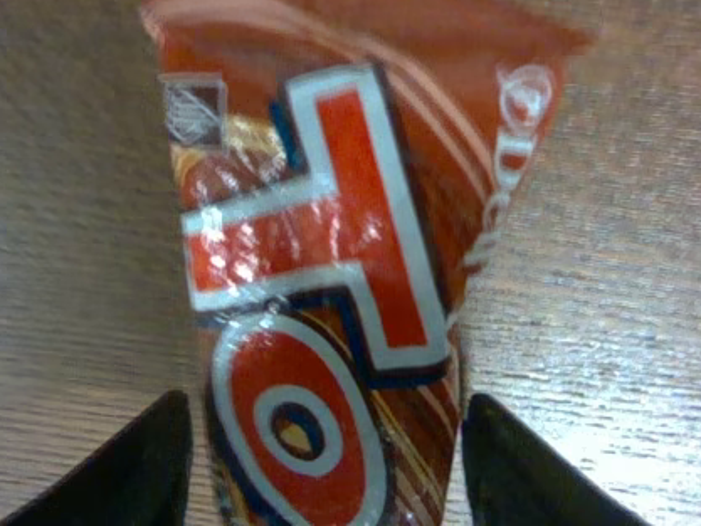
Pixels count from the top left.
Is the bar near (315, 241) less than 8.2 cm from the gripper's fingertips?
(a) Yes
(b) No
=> (a) Yes
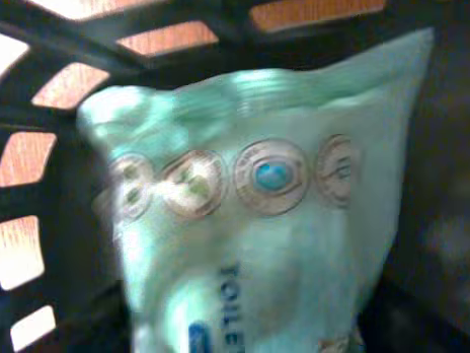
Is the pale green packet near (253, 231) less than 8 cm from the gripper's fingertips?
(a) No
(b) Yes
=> (b) Yes
